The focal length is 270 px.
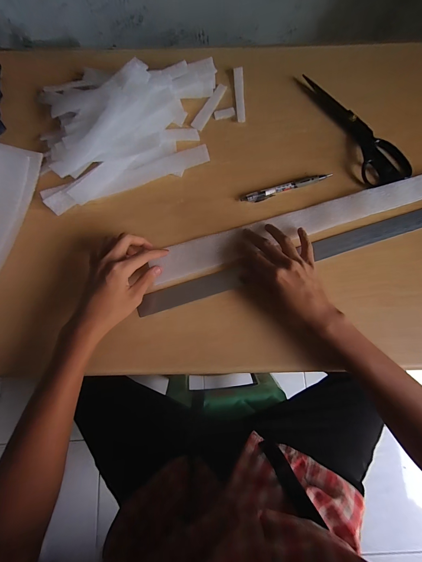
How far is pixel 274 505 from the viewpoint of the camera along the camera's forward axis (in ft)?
1.149

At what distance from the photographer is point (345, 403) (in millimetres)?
506

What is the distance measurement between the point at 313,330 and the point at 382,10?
1.219 m

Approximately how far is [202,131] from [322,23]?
0.927 metres

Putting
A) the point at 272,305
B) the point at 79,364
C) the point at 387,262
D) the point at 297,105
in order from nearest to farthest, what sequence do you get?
the point at 79,364
the point at 272,305
the point at 387,262
the point at 297,105

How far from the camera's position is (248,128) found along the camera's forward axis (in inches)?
17.59

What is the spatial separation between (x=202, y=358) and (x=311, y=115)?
1.406 feet

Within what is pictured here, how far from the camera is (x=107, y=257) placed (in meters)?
0.334

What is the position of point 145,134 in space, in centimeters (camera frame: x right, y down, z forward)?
(-10.0, -22.6, 41.4)

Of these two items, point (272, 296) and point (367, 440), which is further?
point (367, 440)

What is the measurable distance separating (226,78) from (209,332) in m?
0.441

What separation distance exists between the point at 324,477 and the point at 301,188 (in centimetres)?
43.7

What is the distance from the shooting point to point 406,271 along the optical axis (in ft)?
1.302

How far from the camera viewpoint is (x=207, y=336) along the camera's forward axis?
0.368m

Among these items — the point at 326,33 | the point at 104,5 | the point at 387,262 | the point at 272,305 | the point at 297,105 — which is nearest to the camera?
the point at 272,305

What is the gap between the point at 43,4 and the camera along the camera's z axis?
0.862 metres

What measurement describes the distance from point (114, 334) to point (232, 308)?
16.5cm

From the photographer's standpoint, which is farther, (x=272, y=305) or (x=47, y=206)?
(x=47, y=206)

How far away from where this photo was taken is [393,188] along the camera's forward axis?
1.351 ft

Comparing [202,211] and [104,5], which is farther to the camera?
[104,5]

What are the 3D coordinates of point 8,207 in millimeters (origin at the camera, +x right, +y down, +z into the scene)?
(-288, -105, 383)

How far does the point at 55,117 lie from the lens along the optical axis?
1.431 feet

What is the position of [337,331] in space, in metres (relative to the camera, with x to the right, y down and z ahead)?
(0.152, 0.061, 0.323)
